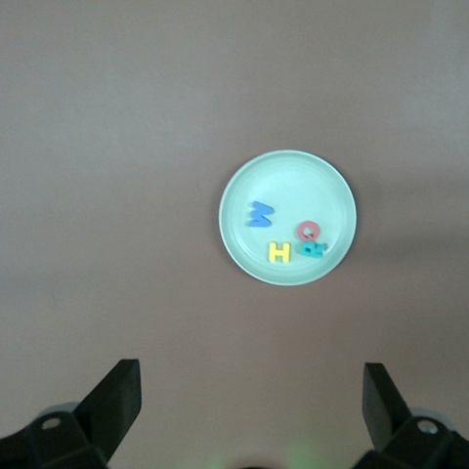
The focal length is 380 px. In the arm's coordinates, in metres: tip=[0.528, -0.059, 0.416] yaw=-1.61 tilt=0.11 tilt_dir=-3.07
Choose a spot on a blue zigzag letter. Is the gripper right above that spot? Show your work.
Blue zigzag letter: pixel (261, 209)
Going straight down, the gripper lands at: (266, 226)
Error right in the image ≈ -0.006 m
Error up in the image ≈ 0.026 m
Image right, in the arm's axes = (cos(yaw), sin(yaw)) = (cos(-1.61), sin(-1.61)) = (-0.039, -0.999)
Image up, in the arm's axes = (-sin(yaw), cos(yaw)) = (0.999, -0.039)
Move = error right × image right + error up × image up = -0.006 × (-0.039, -0.999) + 0.026 × (0.999, -0.039) = (0.026, 0.005) m
Goal = tip + move = (0.528, -0.059) + (0.026, 0.005) = (0.554, -0.054) m
Length of the move = √(0.026² + 0.005²) = 0.026 m
Lined up (within 0.02 m)? 0.026 ≥ 0.02, so no
